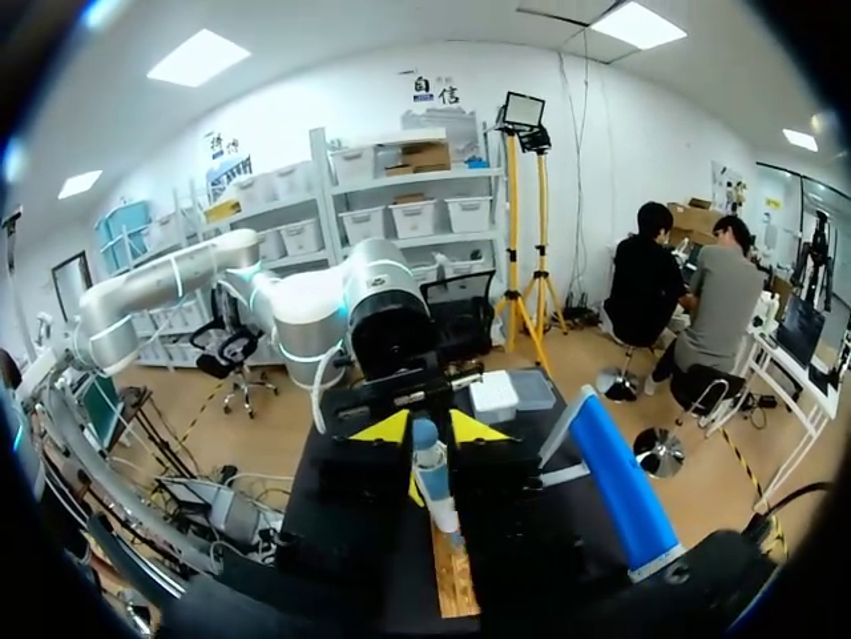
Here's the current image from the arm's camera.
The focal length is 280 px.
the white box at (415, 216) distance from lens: 1.70 m
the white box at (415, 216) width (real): 0.25 m
